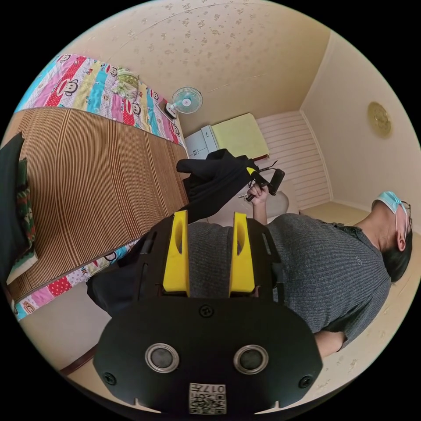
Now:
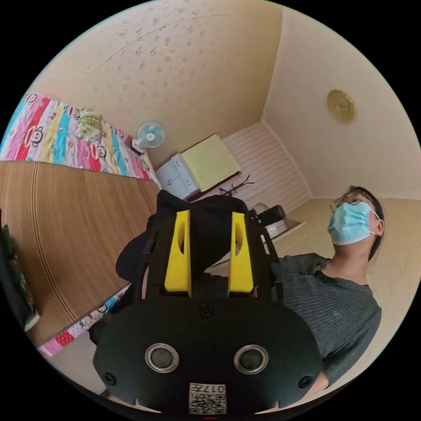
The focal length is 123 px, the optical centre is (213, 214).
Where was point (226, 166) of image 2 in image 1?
[255, 147]
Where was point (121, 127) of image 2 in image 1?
[157, 90]
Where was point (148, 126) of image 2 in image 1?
[185, 92]
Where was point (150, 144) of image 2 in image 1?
[185, 109]
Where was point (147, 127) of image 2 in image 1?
[183, 93]
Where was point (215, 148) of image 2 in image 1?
[247, 127]
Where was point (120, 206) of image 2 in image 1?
[148, 161]
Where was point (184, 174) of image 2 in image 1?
[212, 147]
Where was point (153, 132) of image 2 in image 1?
[189, 98]
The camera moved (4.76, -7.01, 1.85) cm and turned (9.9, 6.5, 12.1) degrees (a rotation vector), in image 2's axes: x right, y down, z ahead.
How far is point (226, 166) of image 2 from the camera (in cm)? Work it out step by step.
In image 1: (255, 147)
Lens distortion: too large to triangulate
Depth by eye ≈ 226.0 cm
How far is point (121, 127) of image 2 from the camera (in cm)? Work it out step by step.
In image 1: (157, 90)
Lens distortion: too large to triangulate
Depth by eye ≈ 94.0 cm
